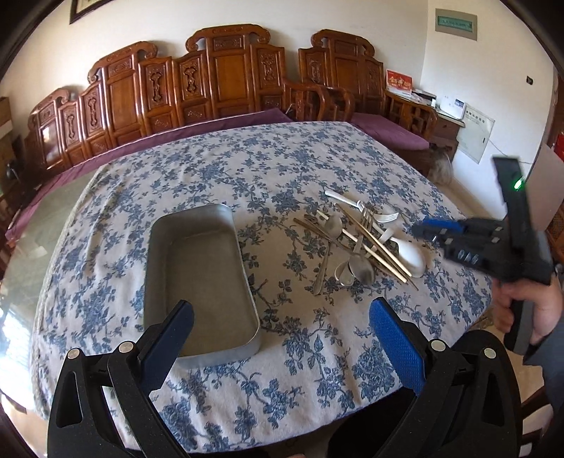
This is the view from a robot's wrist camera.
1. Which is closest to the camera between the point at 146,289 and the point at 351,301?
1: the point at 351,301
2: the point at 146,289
2
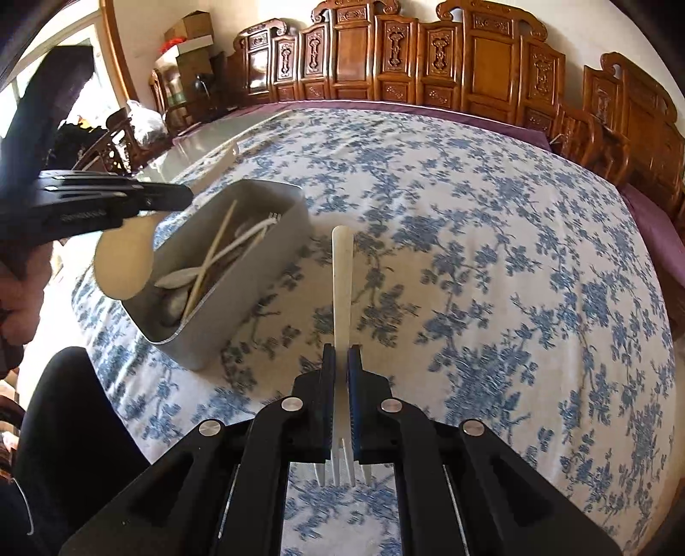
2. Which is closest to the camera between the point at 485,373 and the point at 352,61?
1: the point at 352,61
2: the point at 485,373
2
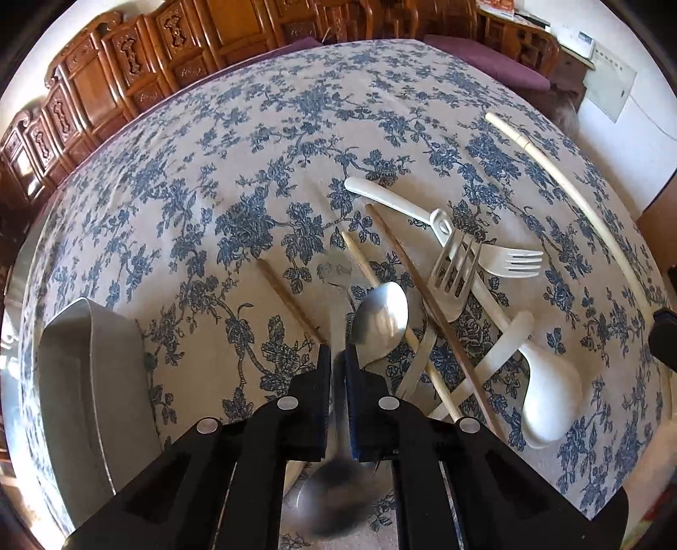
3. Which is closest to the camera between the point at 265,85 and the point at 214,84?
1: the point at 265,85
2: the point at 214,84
1
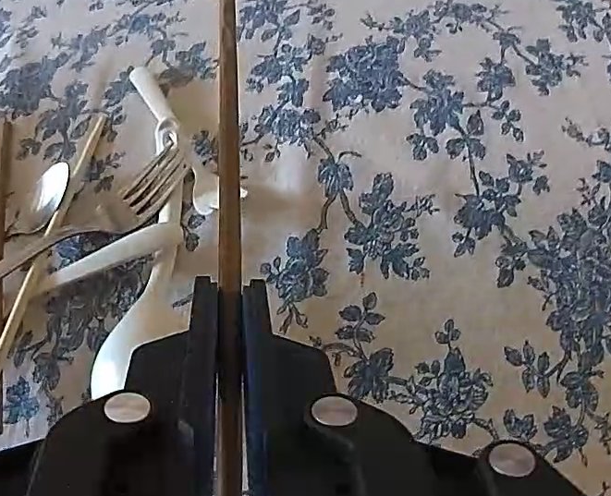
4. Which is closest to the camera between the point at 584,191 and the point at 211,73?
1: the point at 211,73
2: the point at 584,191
2
